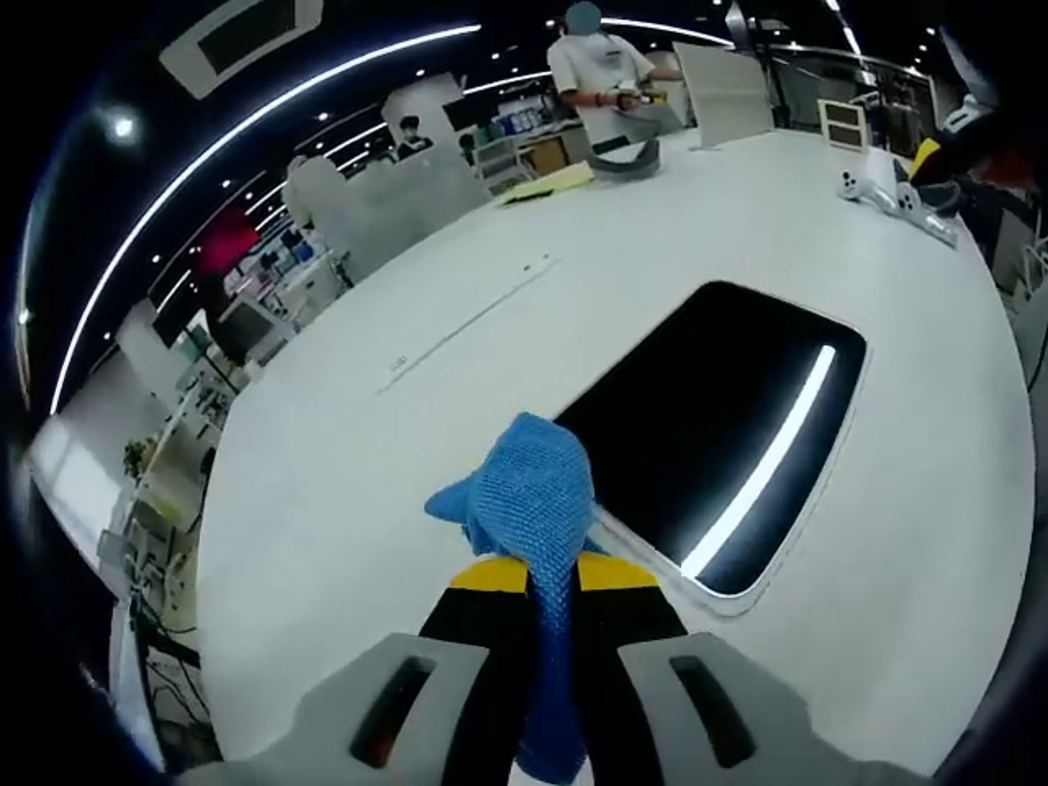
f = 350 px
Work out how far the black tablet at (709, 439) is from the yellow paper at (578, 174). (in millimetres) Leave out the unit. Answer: 899
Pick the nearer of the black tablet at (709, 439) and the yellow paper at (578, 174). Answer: black tablet
